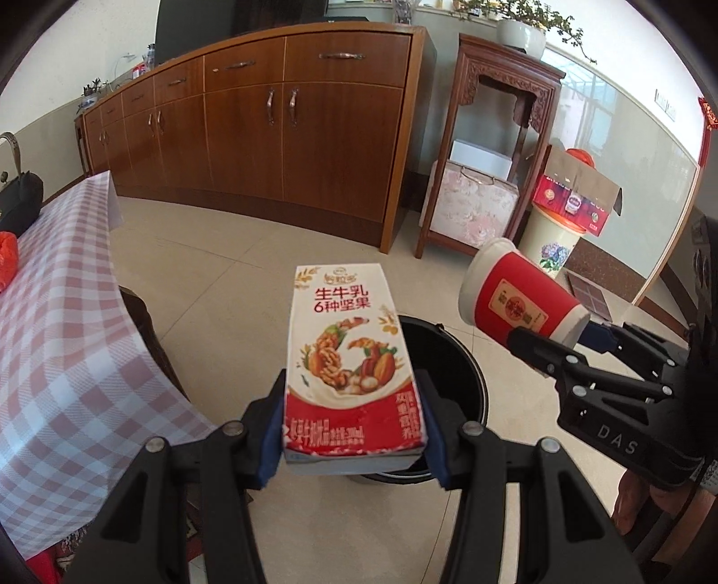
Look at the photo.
Given the spot at pixel (x=371, y=356) and the spot at pixel (x=422, y=329), return the one closer to the camera.
Answer: spot at pixel (x=371, y=356)
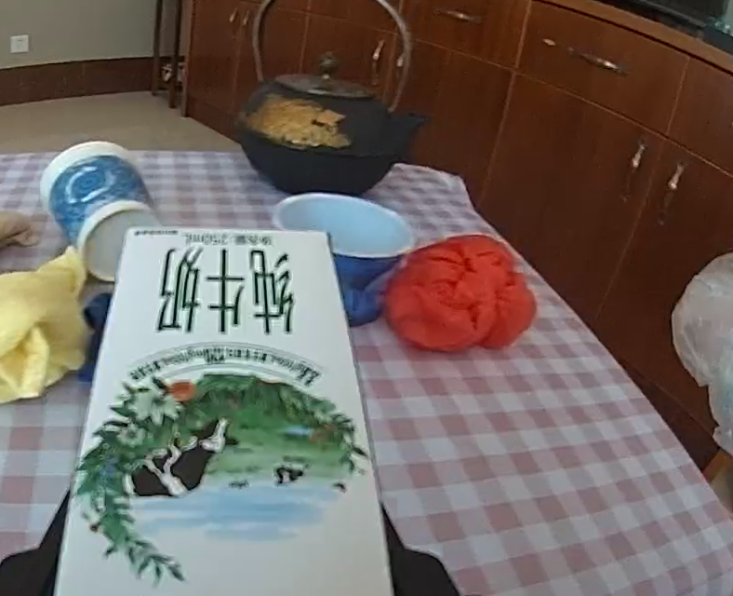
Given the spot at pixel (x=248, y=561) and the spot at pixel (x=614, y=583), return the one closer to the camera.
Answer: spot at pixel (x=248, y=561)
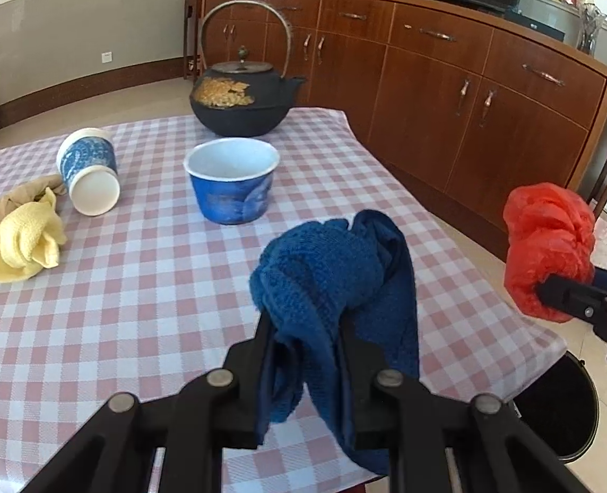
Given the spot at pixel (x=354, y=120) and the spot at pixel (x=258, y=460), return the one closer to the camera.
Answer: spot at pixel (x=258, y=460)
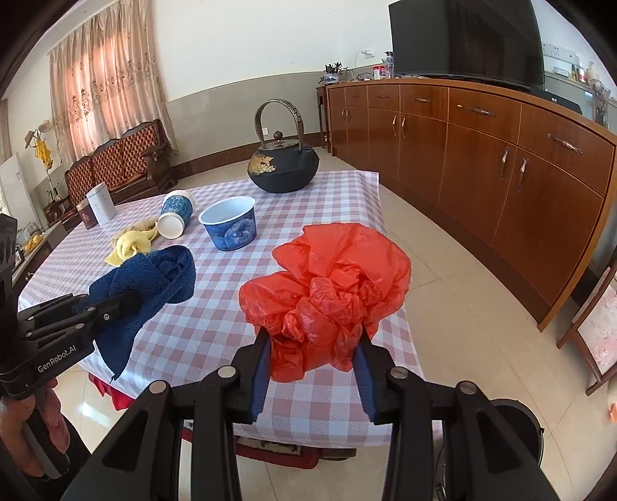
Given the spot at pixel (x=226, y=244) and the spot at pixel (x=240, y=294), return the one closer to the camera.
Answer: spot at pixel (x=240, y=294)
